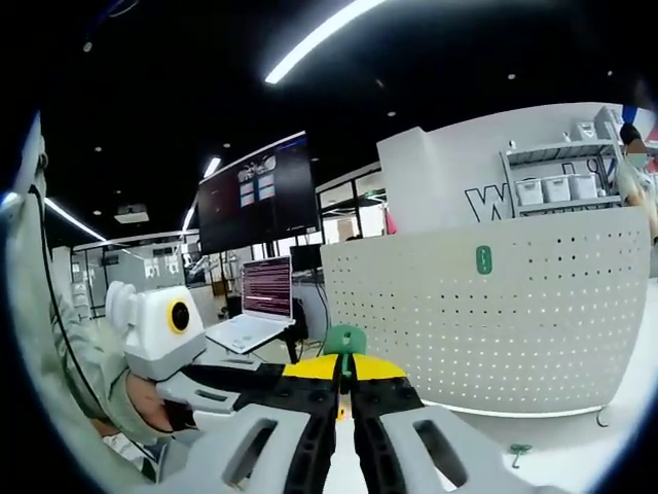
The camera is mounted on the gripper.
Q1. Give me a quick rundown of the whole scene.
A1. A gripper is holding a small green piece in front of a white pegboard, with a white surface below. To the left there's an open laptop, a person's arm and a white device with a yellow ring, and a big screen hangs above. Behind the board are shelves with white bins, under a black ceiling with strip lights.

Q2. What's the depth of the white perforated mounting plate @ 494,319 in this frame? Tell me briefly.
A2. It's about 10.7 in away.

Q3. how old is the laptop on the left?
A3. I can't tell the laptop's age from a photo.

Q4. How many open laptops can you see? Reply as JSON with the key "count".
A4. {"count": 1}

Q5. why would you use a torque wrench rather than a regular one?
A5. A torque wrench lets you tighten a fastener to a set torque, so you don't over- or under-tighten it.

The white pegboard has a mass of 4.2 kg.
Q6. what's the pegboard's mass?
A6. The pegboard's mass is 4.2 kg.

